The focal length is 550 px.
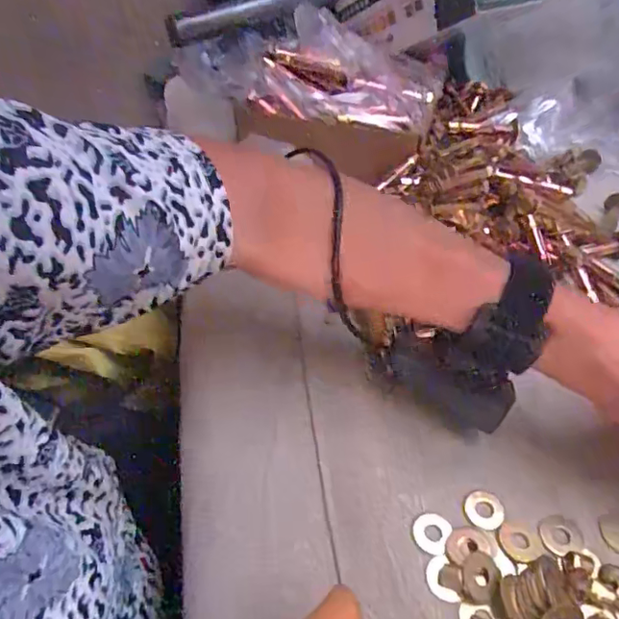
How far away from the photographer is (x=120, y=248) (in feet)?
0.693

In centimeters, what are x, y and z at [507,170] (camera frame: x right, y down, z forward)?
(15.1, -10.6, 41.8)

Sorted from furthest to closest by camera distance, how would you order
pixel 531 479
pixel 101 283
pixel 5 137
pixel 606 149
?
pixel 606 149 → pixel 531 479 → pixel 101 283 → pixel 5 137

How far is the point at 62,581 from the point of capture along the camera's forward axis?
24.9 cm

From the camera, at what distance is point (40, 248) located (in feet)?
0.616

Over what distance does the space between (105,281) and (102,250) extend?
14 millimetres

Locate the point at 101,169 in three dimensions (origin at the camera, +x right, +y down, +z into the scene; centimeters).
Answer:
(-7.7, -5.2, 20.3)

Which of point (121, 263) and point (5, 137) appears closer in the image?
point (5, 137)

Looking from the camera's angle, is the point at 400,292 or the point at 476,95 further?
the point at 476,95

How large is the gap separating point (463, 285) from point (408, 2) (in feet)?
0.937

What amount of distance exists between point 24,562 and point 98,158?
0.551ft

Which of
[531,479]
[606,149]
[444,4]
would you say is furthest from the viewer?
[606,149]

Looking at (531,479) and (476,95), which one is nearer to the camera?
(531,479)

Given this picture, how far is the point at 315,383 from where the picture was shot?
310mm

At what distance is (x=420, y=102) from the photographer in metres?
0.428

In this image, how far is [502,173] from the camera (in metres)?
0.416

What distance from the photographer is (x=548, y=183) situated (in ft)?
1.353

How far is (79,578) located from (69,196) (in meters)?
0.180

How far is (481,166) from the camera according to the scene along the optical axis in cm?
42.0

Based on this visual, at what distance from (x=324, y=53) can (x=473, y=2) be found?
115 millimetres

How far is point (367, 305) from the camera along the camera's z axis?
28.0 centimetres

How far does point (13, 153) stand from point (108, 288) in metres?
0.060

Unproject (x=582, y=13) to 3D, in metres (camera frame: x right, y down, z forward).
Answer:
(0.246, -0.266, 0.492)
